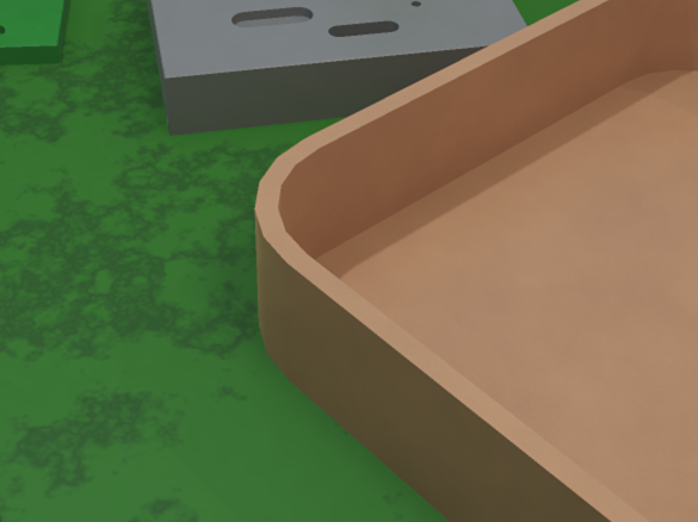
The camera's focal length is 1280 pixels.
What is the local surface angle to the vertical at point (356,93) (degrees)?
Roughly 0 deg
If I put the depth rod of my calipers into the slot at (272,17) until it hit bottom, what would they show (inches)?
Roughly 0.2 inches
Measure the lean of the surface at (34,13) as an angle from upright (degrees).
Roughly 90 deg
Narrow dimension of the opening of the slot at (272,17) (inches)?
Roughly 0.5 inches
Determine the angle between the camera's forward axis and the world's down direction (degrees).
Roughly 48 deg
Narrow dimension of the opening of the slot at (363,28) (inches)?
Roughly 0.4 inches
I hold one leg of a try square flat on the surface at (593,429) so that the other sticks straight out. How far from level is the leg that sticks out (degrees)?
Roughly 90 deg
